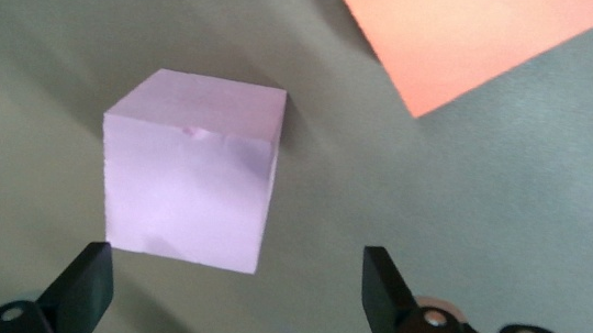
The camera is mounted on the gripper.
### Is the strip of image to the left of the small matte pink foam cube near <191, 140> narrower than the strip to its right?
yes

### As a diptych made by cutting this image in two, which panel shows the small matte pink foam cube near <191, 140>, right or left?
left

